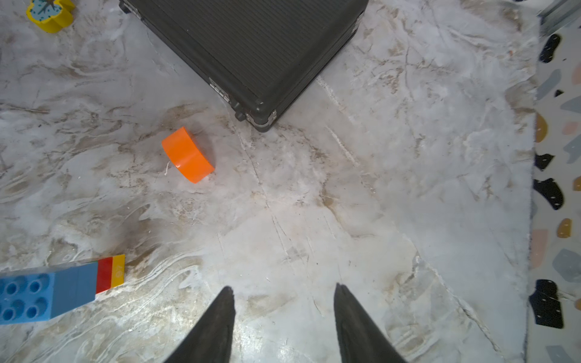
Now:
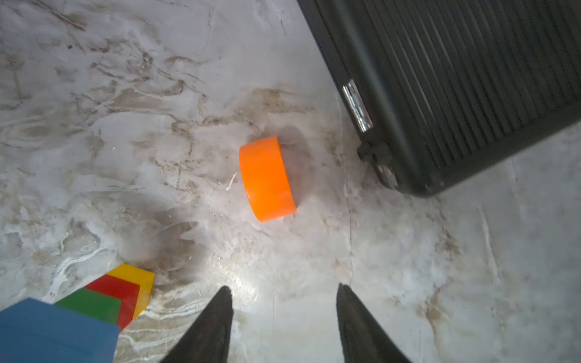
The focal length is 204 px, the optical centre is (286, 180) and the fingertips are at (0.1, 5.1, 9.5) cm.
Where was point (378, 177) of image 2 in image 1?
[255, 128]
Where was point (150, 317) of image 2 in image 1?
[127, 291]
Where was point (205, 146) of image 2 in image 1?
[144, 153]
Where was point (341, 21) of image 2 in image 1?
[190, 52]
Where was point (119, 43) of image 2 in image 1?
[73, 113]
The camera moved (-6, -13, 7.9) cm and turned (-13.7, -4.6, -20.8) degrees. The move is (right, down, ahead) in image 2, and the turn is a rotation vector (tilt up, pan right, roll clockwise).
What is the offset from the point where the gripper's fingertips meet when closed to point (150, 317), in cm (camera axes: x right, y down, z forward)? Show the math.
Match in image 1: (127, 291)
Lens distortion: small
Corrected for the turn = (127, 291) rotated by (13.7, 4.6, 20.8) degrees = (143, 179)
Disparity in y = 179 - 317 = -138 px
Pixels from centre = 179 - 180 = -1 px
Depth = (focal length * move down - pixels from centre * move ahead) / disparity = (204 * (-13) - (-1) * 7.9) / (-138) = (-2652 - (-7.9)) / (-138) = -2644.1 / (-138) = 19.2 cm
Right of the camera ~ -12.8 cm
Down from the camera ~ 12.1 cm
From the fingertips = (right, down, depth) - fingertips = (-12.8, 12.1, 19.2) - (0.1, 5.1, 9.5) = (-12.9, 7.0, 9.7) cm
If I closed now, would that point be between the fingertips? no
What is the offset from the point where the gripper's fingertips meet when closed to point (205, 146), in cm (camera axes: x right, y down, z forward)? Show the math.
Match in image 1: (144, 153)
Lens distortion: small
Corrected for the turn = (144, 153) rotated by (13.7, 4.6, 20.8) degrees = (183, 55)
Disparity in y = 55 - 146 = -91 px
Pixels from centre = 55 - 180 = -125 px
Depth = (focal length * move down - pixels from centre * move ahead) / disparity = (204 * (-13) - (-125) * 7.9) / (-91) = (-2652 - (-987.5)) / (-91) = -1664.5 / (-91) = 18.3 cm
Right of the camera ~ -7.2 cm
Down from the camera ~ -2.8 cm
From the fingertips = (right, down, depth) - fingertips = (-7.2, -2.8, 18.3) - (0.1, 5.1, 9.5) = (-7.3, -7.9, 8.8) cm
If I closed now, would that point be between the fingertips? no
